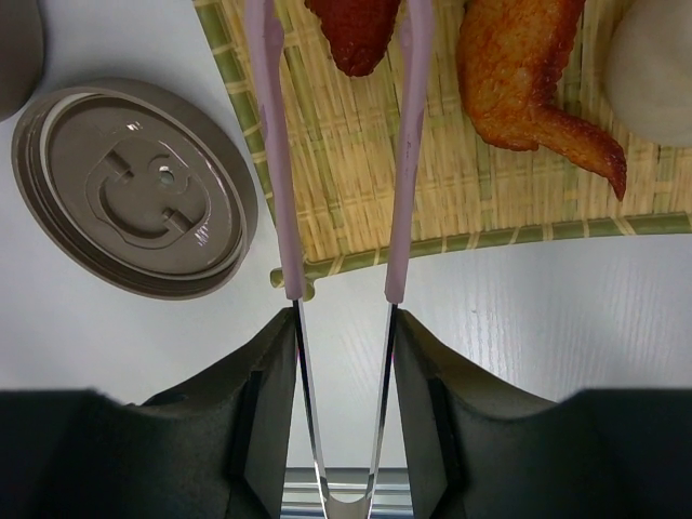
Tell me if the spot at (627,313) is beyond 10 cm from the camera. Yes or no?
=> Yes
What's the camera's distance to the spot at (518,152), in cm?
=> About 17.6 cm
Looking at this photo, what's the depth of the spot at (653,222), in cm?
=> About 17.6 cm
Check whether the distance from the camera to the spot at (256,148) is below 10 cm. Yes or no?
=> No
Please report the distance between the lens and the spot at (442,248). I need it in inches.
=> About 8.0 in
